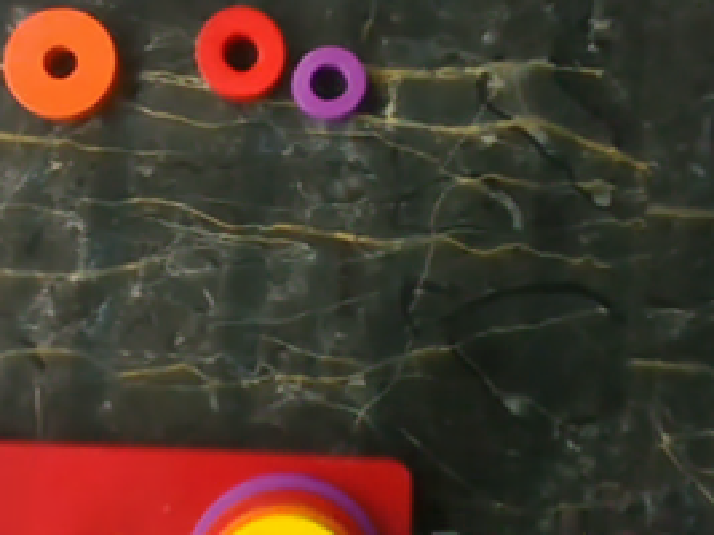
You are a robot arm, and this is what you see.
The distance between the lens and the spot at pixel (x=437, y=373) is 32 centimetres.
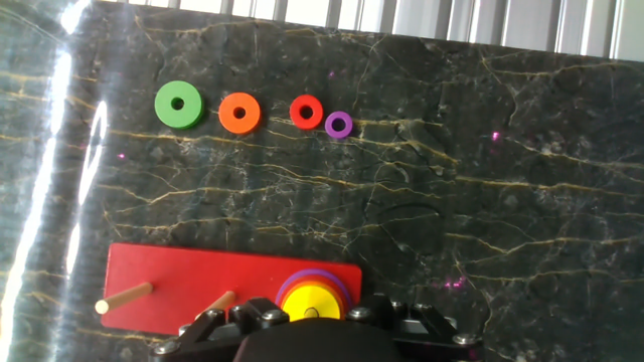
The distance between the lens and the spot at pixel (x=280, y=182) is 33 centimetres.
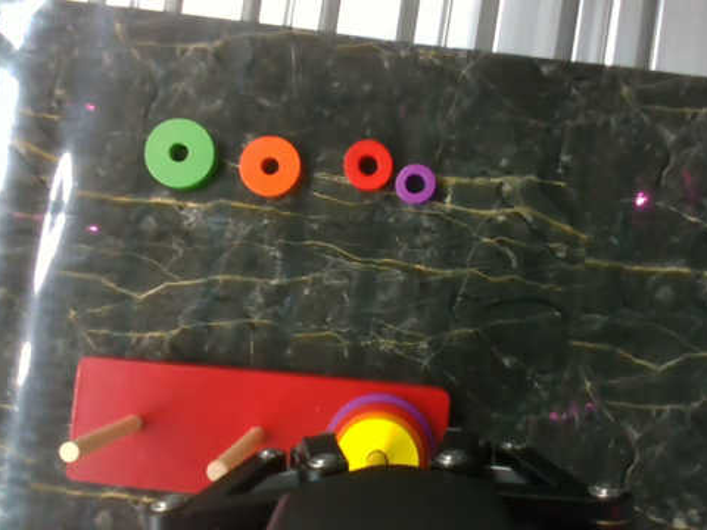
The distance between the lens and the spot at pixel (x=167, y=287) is 34 centimetres.
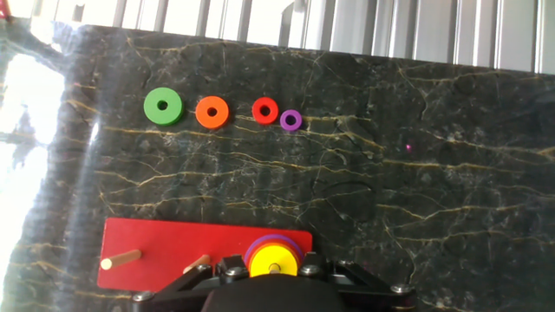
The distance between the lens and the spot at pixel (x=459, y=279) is 35 centimetres.
